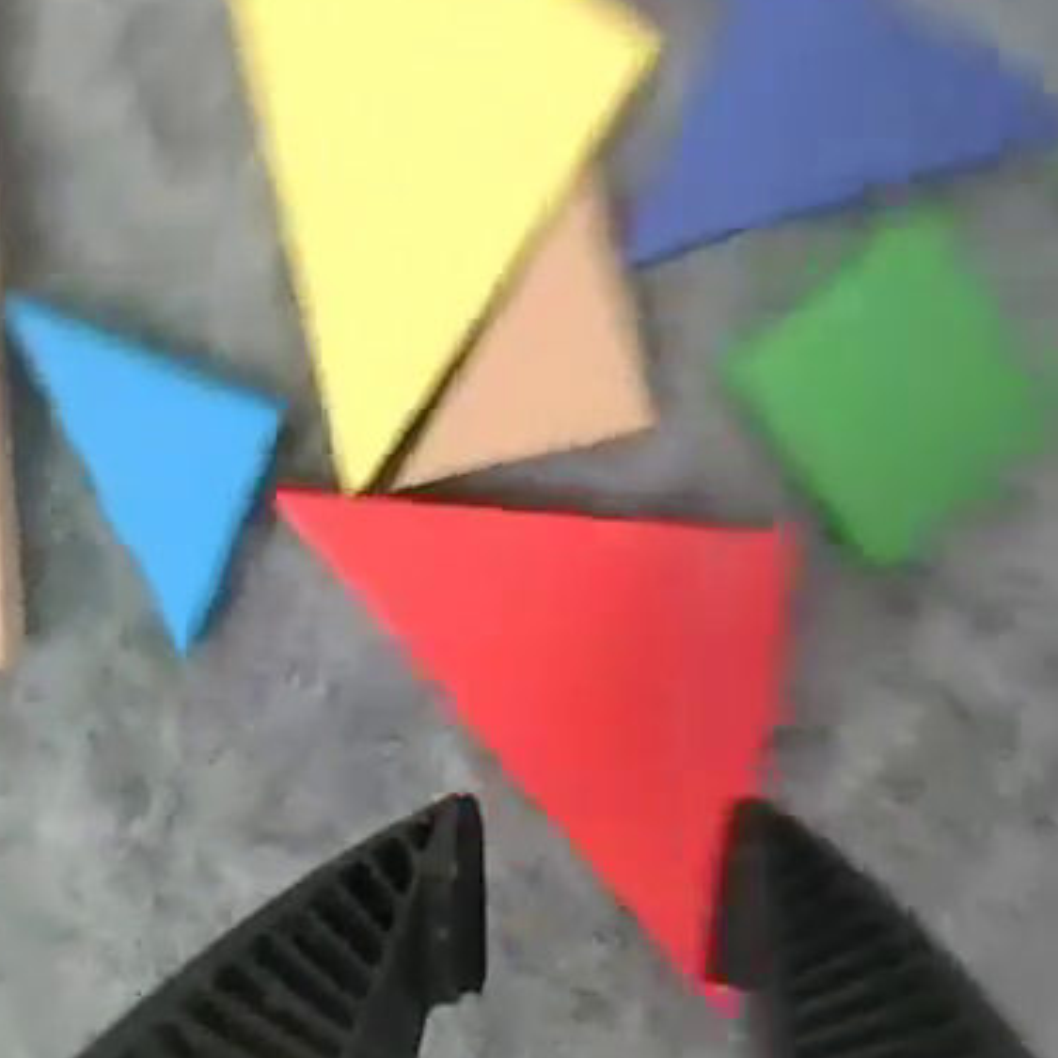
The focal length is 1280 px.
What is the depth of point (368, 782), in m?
0.188
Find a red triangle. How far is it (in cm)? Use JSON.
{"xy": [607, 650], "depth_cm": 18.4}
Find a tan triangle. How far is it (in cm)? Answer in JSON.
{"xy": [551, 379], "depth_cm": 17.8}
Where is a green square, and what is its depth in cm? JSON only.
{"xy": [895, 393], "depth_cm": 18.0}
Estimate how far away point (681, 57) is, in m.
0.173
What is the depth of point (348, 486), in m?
0.177
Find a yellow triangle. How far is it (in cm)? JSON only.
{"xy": [438, 97], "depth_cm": 17.0}
